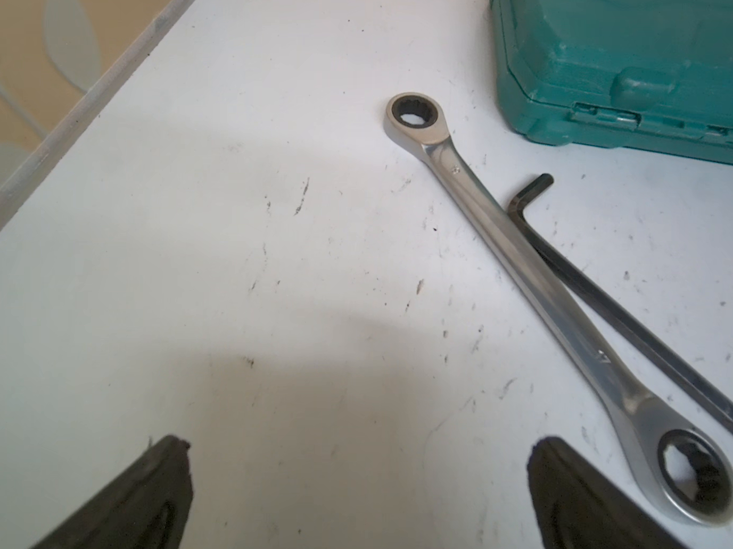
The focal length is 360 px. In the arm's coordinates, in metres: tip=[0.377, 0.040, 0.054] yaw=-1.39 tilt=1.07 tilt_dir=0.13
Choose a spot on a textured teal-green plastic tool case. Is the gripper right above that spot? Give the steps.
Textured teal-green plastic tool case: pixel (700, 59)
Where the gripper would land: (353, 469)
Offset right in the image ≈ 0.178 m
Offset up in the image ≈ 0.172 m
Image right, in the arm's axes = (cos(yaw), sin(yaw)) = (cos(-1.39), sin(-1.39)) = (0.180, -0.984)
Image up, in the arm's axes = (-sin(yaw), cos(yaw)) = (0.984, 0.180)
Move = offset right × image right + offset up × image up = 0.178 × (0.180, -0.984) + 0.172 × (0.984, 0.180) = (0.201, -0.144) m
New position = tip + move = (0.377, 0.040) + (0.201, -0.144) = (0.578, -0.104) m
Distance to move = √(0.201² + (-0.144)²) = 0.247 m
Lined up (within 0.02 m)? 0.247 ≥ 0.02, so no
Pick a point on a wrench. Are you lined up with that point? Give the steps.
Wrench: pixel (653, 430)
Where the gripper would land: (353, 469)
Offset right in the image ≈ 0.116 m
Offset up in the image ≈ 0.012 m
Image right, in the arm's axes = (cos(yaw), sin(yaw)) = (cos(-1.39), sin(-1.39)) = (0.180, -0.984)
Image up, in the arm's axes = (-sin(yaw), cos(yaw)) = (0.984, 0.180)
Move = offset right × image right + offset up × image up = 0.116 × (0.180, -0.984) + 0.012 × (0.984, 0.180) = (0.033, -0.112) m
New position = tip + move = (0.377, 0.040) + (0.033, -0.112) = (0.410, -0.072) m
Distance to move = √(0.033² + (-0.112)²) = 0.117 m
Lined up (within 0.02 m)? 0.117 ≥ 0.02, so no
